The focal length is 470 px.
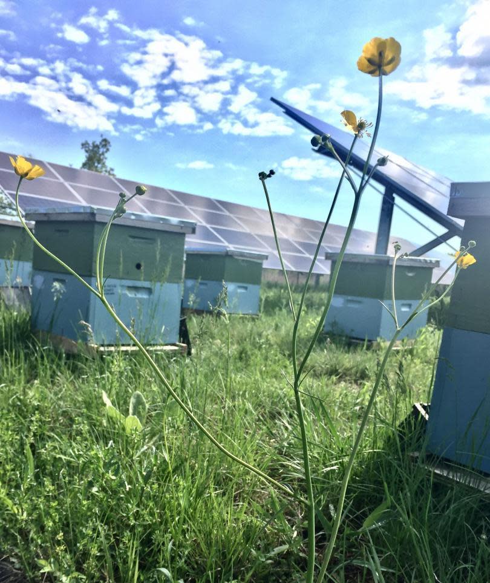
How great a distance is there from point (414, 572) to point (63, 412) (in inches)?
68.4

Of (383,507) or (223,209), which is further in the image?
(223,209)

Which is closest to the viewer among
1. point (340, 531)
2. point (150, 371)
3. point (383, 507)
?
point (383, 507)

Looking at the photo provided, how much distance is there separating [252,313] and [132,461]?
5468mm

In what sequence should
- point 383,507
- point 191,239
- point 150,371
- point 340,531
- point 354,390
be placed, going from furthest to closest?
point 191,239 > point 354,390 > point 150,371 > point 340,531 > point 383,507

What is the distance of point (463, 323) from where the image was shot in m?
1.86

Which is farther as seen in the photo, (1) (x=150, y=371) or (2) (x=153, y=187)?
(2) (x=153, y=187)

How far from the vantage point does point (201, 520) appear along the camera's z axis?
1.46 meters

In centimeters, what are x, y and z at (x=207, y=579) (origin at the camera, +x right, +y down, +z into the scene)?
(-11, 86, 140)

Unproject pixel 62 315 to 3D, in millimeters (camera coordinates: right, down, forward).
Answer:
(-1409, 185, 3594)

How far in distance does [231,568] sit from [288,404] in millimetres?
951

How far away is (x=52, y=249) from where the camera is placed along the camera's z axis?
3.71 metres

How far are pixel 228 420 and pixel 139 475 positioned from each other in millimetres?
531

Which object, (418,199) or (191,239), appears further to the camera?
(191,239)

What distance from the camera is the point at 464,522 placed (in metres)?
1.48

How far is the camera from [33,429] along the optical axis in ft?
6.55

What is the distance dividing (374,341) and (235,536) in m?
3.93

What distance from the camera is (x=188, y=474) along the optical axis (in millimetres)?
1571

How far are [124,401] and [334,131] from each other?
574 centimetres

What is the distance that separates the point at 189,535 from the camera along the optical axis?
1.44 meters

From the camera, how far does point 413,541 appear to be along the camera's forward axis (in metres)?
1.28

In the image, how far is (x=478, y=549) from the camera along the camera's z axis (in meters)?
1.47

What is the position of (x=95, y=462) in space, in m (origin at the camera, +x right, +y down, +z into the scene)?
(-0.53, 0.61, 1.66)
